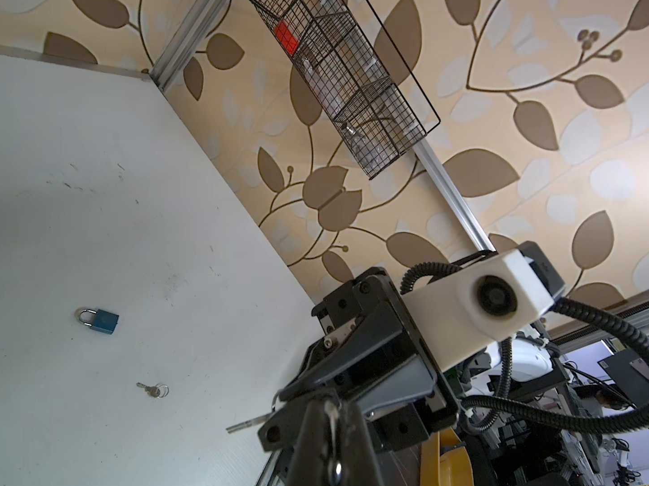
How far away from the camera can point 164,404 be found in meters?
0.398

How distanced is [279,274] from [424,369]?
576 mm

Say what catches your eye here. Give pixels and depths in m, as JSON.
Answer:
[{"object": "blue padlock", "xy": [101, 320], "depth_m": 0.388}, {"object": "loose key", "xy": [155, 390], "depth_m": 0.399}]

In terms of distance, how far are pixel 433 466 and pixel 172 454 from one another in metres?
0.621

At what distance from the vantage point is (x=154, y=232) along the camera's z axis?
52.1 cm

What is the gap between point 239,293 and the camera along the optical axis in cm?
59.6

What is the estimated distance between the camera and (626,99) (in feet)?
1.687

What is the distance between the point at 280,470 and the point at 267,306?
27.2 cm

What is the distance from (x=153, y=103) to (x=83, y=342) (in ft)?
1.706

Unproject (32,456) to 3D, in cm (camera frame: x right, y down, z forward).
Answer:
(-27.8, 19.1, 29.3)

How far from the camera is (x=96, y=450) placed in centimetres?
32.7

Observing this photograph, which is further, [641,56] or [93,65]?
[93,65]

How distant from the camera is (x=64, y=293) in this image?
0.381m

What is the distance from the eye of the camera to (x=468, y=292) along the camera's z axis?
0.155 metres

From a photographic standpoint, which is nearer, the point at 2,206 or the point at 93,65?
the point at 2,206

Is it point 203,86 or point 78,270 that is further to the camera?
point 203,86

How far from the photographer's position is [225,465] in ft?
1.354

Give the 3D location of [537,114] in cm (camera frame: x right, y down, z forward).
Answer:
(40.8, -22.9, 56.2)
